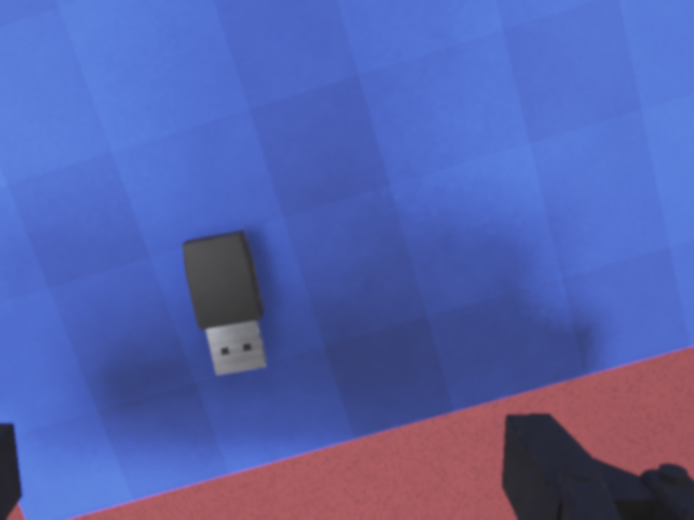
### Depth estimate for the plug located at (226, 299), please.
about 16.5 cm

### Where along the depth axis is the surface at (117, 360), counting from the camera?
about 17.5 cm

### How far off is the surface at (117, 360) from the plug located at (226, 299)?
about 3.4 cm

